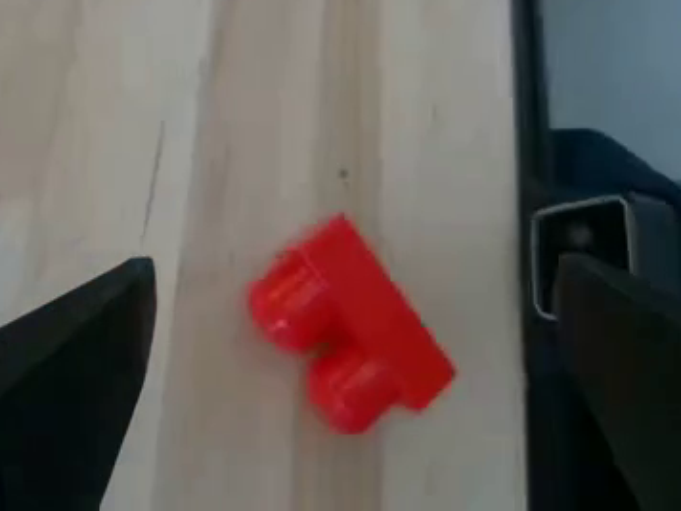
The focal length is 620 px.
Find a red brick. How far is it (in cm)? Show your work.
Location: (347, 324)
Endpoints: (285, 249), (398, 406)
Span in pixels = sqrt((398 - 285)**2 + (406 - 249)**2) = 193 px
Physical span ~ 5.9 cm
Depth = focal length * physical span / span in pixels = 620 * 5.9 / 193 = 19.0 cm
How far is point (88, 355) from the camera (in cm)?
7.9
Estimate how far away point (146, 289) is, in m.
0.10
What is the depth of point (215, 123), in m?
0.22
